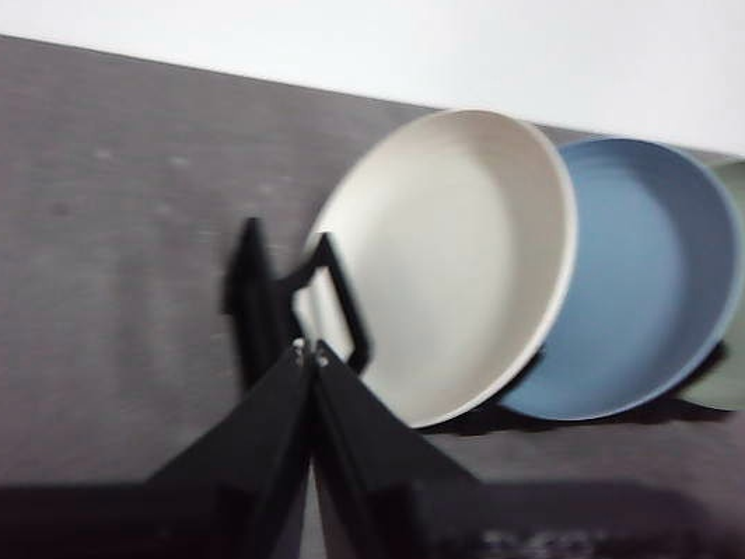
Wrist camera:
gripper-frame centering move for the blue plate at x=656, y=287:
right 220mm, then down 103mm
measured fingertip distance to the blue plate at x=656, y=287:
352mm
